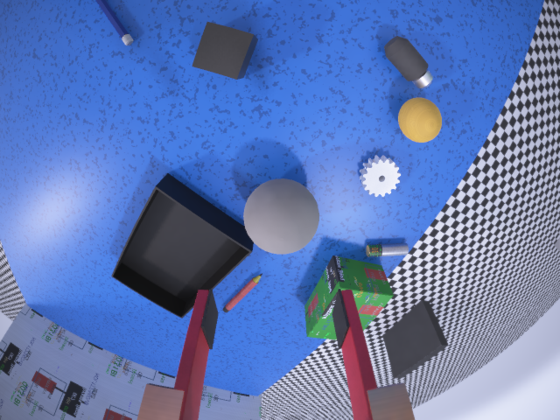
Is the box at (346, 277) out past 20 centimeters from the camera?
Yep.

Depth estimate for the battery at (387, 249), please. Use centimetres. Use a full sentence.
The range from the camera to the battery at (387, 249) is 27.6 centimeters.

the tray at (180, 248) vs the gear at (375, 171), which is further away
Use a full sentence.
For the tray at (180, 248) versus the gear at (375, 171), the deeper object is the tray.

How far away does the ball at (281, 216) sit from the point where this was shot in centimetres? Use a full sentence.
Looking through the camera, the ball at (281, 216) is about 19.6 centimeters away.

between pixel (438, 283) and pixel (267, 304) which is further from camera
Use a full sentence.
Comparing how far pixel (438, 283) and pixel (267, 304) are from the camera, the farther is pixel (438, 283).

